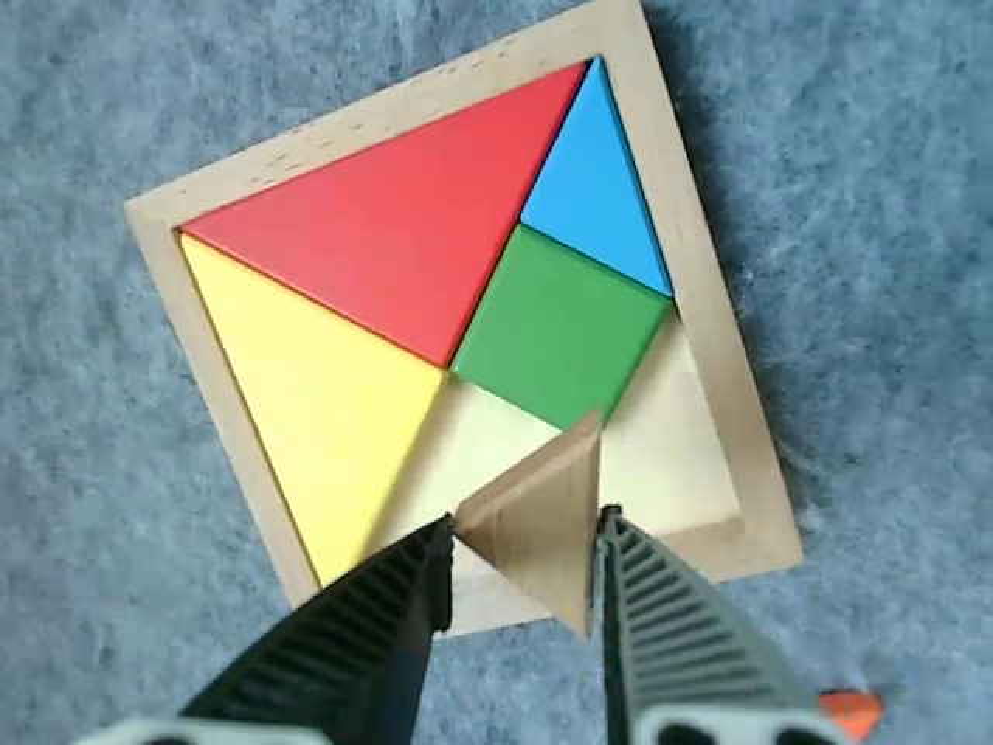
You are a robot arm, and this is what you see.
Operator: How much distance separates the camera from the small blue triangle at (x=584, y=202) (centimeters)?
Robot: Depth: 13.7 centimeters.
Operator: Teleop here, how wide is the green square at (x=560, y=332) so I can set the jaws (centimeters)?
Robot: Probably around 3.4 centimeters.
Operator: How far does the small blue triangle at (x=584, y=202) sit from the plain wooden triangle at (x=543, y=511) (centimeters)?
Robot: They're about 6.1 centimeters apart.
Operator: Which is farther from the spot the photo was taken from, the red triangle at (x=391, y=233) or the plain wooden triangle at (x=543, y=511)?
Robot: I'd go with the red triangle.
